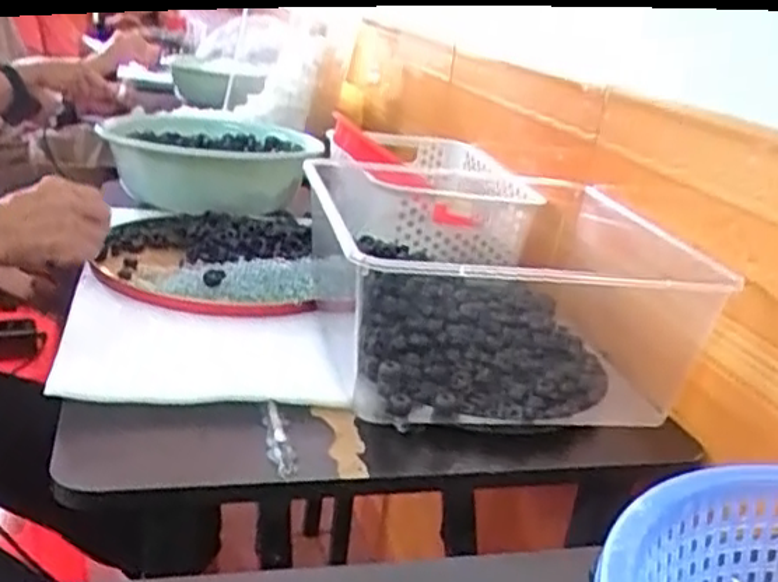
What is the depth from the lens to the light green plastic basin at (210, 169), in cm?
105.1
